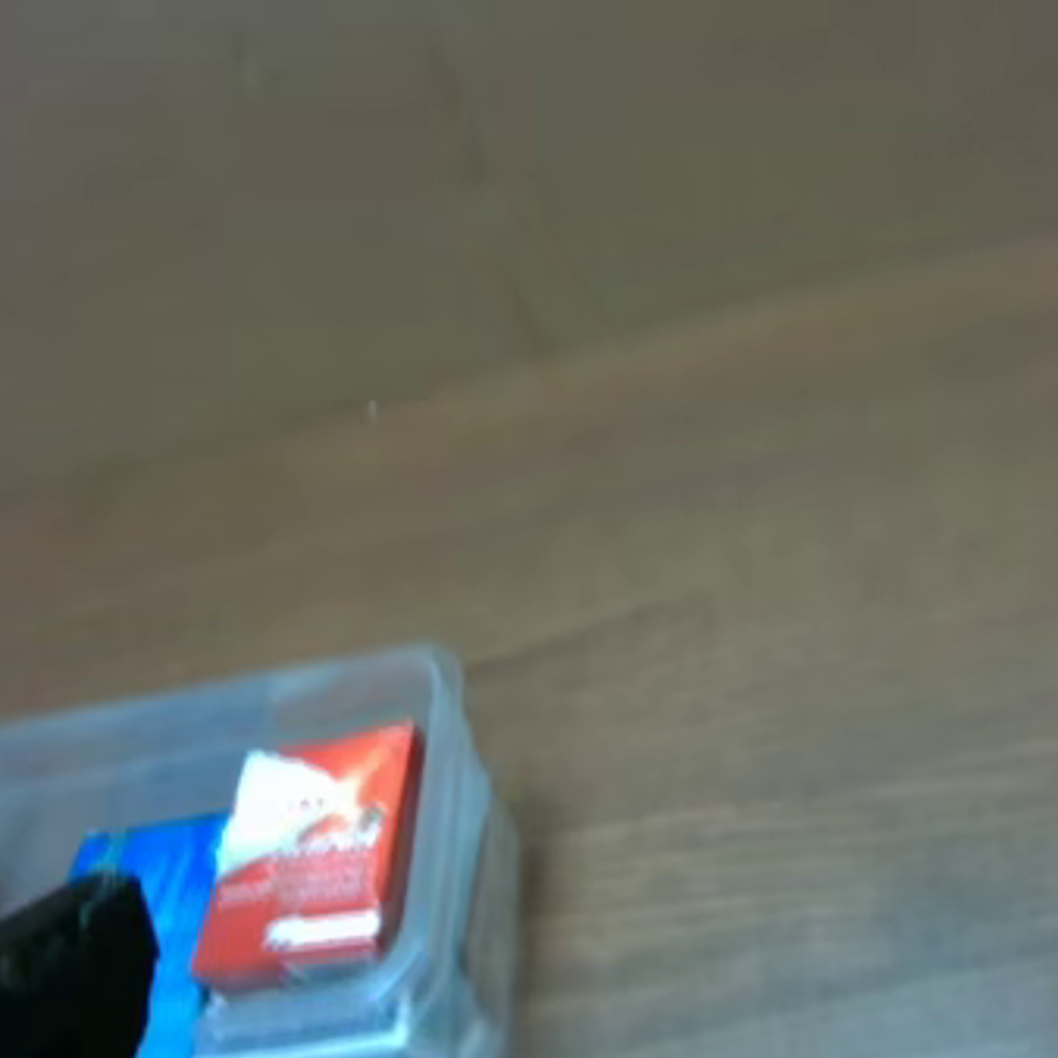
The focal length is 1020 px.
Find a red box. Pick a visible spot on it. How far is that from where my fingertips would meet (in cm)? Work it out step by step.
Where the fingertips would meet: at (618, 932), depth ≈ 9.5 cm
Red box: at (320, 831), depth ≈ 35.0 cm
Forward = object depth - fingertip depth = 35.0 - 9.5 = 25.5 cm
Right of the fingertips ≈ -10.3 cm
Down from the fingertips ≈ 5.9 cm
Distance = sqrt(forward^2 + right^2 + down^2) = sqrt(25.5^2 + (-10.3)^2 + 5.9^2) = 28.1 cm
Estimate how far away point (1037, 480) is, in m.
0.48
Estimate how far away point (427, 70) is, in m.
0.56
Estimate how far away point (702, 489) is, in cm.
54.4
